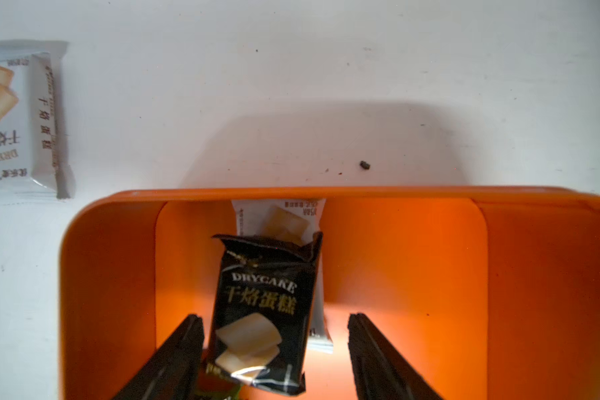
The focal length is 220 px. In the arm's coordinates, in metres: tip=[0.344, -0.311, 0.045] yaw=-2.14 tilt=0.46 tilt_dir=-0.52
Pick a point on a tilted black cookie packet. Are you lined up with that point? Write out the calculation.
Tilted black cookie packet: at (264, 305)
Going straight down, the gripper lands at: (276, 322)
Offset right in the image ≈ -0.005 m
Offset up in the image ≈ 0.006 m
Image right, in the arm's axes = (cos(yaw), sin(yaw)) = (cos(-2.14), sin(-2.14)) = (-0.539, -0.842)
Image up, in the arm's axes = (-sin(yaw), cos(yaw)) = (0.842, -0.539)
Move = offset right · image right + offset up · image up = -0.005 · (-0.539, -0.842) + 0.006 · (0.842, -0.539) = (0.008, 0.001) m
Target = tip + move = (0.344, -0.311) + (0.008, 0.001) = (0.352, -0.310) m
Distance to move = √(0.008² + 0.001²) = 0.008 m
Lined up (within 0.02 m)? 0.008 < 0.02, so yes
